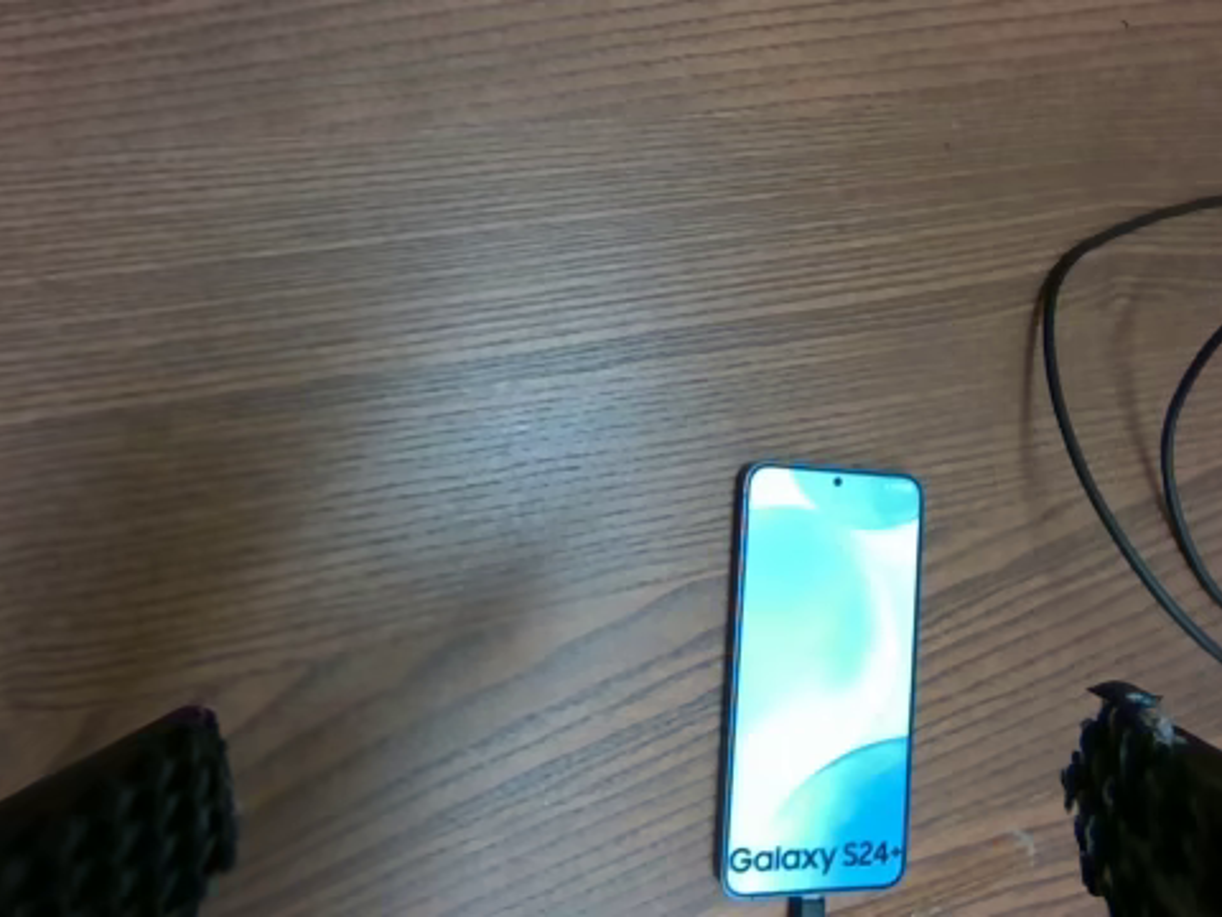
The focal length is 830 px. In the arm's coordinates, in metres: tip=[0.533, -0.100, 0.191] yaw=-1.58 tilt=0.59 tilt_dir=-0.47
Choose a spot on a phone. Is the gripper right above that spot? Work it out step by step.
Phone: at (826, 551)
Going straight down, the gripper lands at: (462, 591)
Error right in the picture: about 0.132 m
Error up in the picture: about 0.014 m
Picture right, in the arm's axes = (cos(yaw), sin(yaw)) = (cos(-1.58), sin(-1.58)) = (-0.009, -1.000)
Picture up, in the arm's axes = (-sin(yaw), cos(yaw)) = (1.000, -0.009)
Move = error right * picture right + error up * picture up = 0.132 * (-0.009, -1.000) + 0.014 * (1.000, -0.009) = (0.013, -0.132) m
Target = tip + move = (0.533, -0.100) + (0.013, -0.132) = (0.546, -0.232) m
Distance to move = sqrt(0.013^2 + (-0.132)^2) = 0.133 m
Lined up (within 0.02 m)? 0.133 >= 0.02, so no
